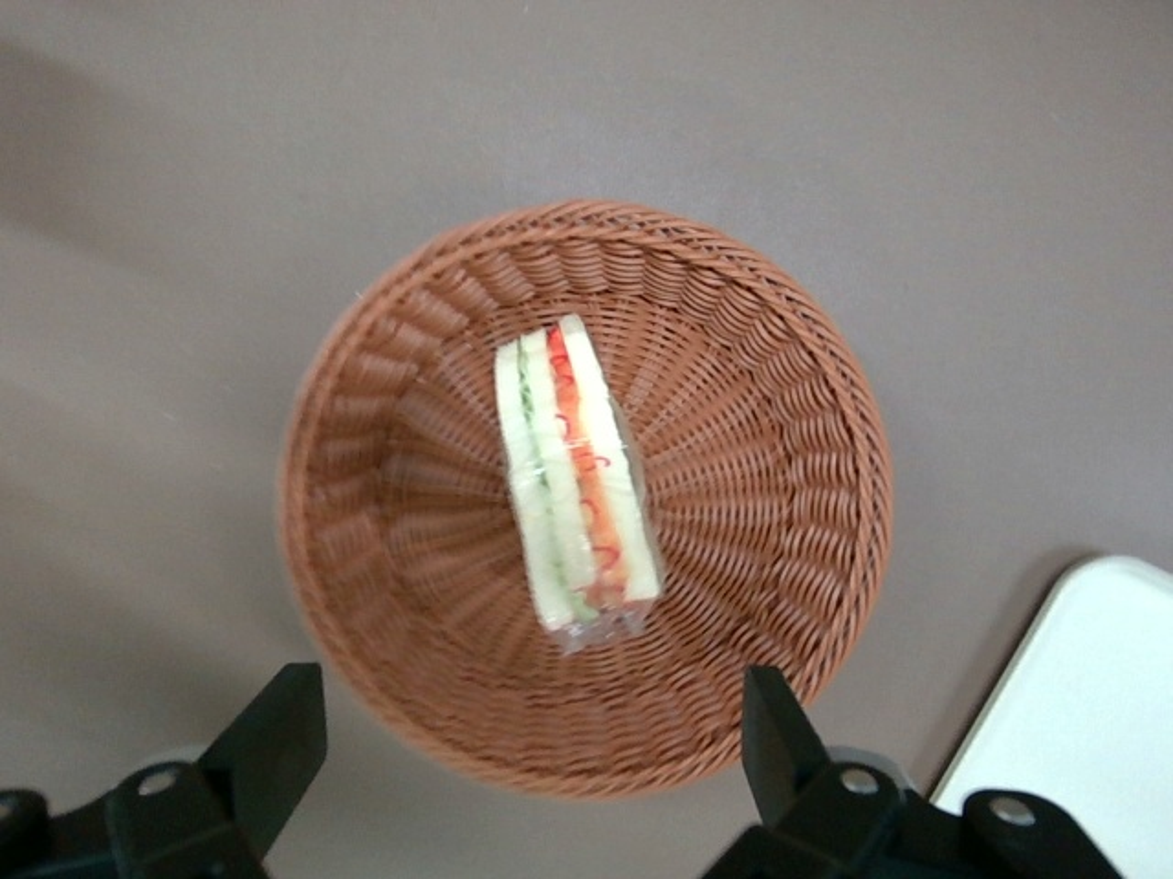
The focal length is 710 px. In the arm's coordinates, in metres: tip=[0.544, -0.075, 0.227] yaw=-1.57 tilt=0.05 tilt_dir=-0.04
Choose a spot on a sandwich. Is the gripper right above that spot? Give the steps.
Sandwich: pixel (574, 486)
Spot straight below the gripper: (557, 553)
Offset right in the picture ~ 0.007 m
Offset up in the picture ~ 0.025 m
Picture right, in the arm's axes = (cos(yaw), sin(yaw)) = (cos(-1.57), sin(-1.57)) = (0.001, -1.000)
Picture up, in the arm's axes = (-sin(yaw), cos(yaw)) = (1.000, 0.001)
Move = offset right * picture right + offset up * picture up = 0.007 * (0.001, -1.000) + 0.025 * (1.000, 0.001) = (0.025, -0.007) m
Target = tip + move = (0.544, -0.075) + (0.025, -0.007) = (0.569, -0.082) m
Distance to move = sqrt(0.025**2 + (-0.007)**2) = 0.026 m
Lined up (within 0.02 m)? 0.026 >= 0.02, so no
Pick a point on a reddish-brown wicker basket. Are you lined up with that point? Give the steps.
Reddish-brown wicker basket: pixel (770, 423)
Spot straight below the gripper: (557, 553)
Offset right in the picture ~ 0.108 m
Offset up in the picture ~ 0.040 m
Picture right, in the arm's axes = (cos(yaw), sin(yaw)) = (cos(-1.57), sin(-1.57)) = (0.001, -1.000)
Picture up, in the arm's axes = (-sin(yaw), cos(yaw)) = (1.000, 0.001)
Move = offset right * picture right + offset up * picture up = 0.108 * (0.001, -1.000) + 0.040 * (1.000, 0.001) = (0.040, -0.108) m
Target = tip + move = (0.544, -0.075) + (0.040, -0.108) = (0.584, -0.183) m
Distance to move = sqrt(0.040**2 + (-0.108)**2) = 0.115 m
Lined up (within 0.02 m)? 0.115 >= 0.02, so no
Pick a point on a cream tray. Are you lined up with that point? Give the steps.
Cream tray: pixel (1100, 716)
Spot straight below the gripper: (557, 553)
Offset right in the picture ~ 0.308 m
Offset up in the picture ~ -0.134 m
Picture right, in the arm's axes = (cos(yaw), sin(yaw)) = (cos(-1.57), sin(-1.57)) = (0.001, -1.000)
Picture up, in the arm's axes = (-sin(yaw), cos(yaw)) = (1.000, 0.001)
Move = offset right * picture right + offset up * picture up = 0.308 * (0.001, -1.000) + (-0.134) * (1.000, 0.001) = (-0.134, -0.308) m
Target = tip + move = (0.544, -0.075) + (-0.134, -0.308) = (0.410, -0.383) m
Distance to move = sqrt((-0.134)**2 + (-0.308)**2) = 0.336 m
Lined up (within 0.02 m)? 0.336 >= 0.02, so no
